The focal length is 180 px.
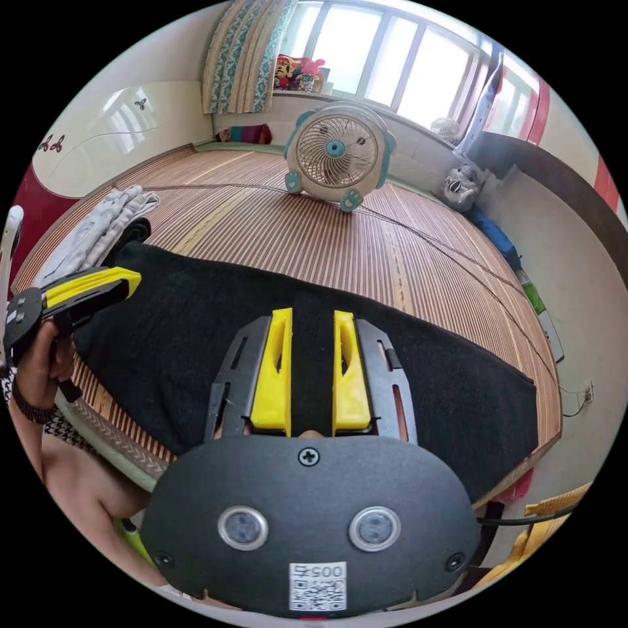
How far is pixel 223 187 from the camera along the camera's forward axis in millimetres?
462

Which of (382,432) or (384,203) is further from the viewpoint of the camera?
(384,203)

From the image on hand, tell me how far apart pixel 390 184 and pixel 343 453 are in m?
1.272

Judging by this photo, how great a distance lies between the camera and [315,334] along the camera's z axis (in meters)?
0.244

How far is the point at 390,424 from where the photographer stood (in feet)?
0.191

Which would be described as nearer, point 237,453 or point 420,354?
point 237,453

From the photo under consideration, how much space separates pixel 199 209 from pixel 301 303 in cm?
39.9

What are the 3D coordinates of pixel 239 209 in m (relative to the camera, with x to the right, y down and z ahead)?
(-0.189, -0.267, 0.385)

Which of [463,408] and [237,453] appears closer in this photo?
[237,453]

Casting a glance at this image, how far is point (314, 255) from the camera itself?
341 millimetres

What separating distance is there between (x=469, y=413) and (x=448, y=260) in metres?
0.440

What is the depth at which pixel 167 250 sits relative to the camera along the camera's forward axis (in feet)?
0.910

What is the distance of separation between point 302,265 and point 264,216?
0.618ft

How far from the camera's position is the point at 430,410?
21.0 cm

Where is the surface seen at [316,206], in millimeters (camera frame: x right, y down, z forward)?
(3, -317, 467)

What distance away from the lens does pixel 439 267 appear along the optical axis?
416 mm

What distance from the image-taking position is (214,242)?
0.310 metres

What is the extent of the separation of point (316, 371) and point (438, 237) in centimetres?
67.0

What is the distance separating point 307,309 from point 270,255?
13.6 centimetres

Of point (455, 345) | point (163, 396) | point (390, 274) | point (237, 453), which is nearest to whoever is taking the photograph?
point (237, 453)

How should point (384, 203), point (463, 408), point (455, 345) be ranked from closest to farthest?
point (463, 408), point (455, 345), point (384, 203)

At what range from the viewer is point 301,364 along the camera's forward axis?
21.9 centimetres

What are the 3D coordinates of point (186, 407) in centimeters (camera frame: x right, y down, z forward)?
(-14.8, 10.2, 16.4)
